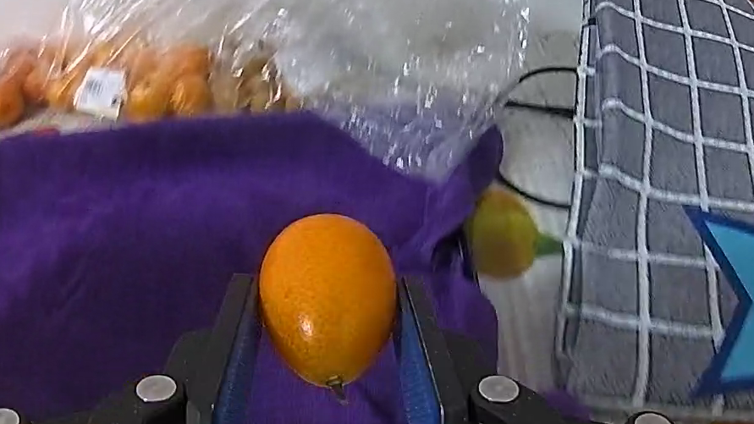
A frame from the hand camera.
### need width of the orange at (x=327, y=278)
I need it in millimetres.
roughly 32 millimetres

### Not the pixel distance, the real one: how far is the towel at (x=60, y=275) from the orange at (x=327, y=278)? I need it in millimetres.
roughly 241 millimetres

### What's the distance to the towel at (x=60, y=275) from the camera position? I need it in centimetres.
roughly 27.9 centimetres

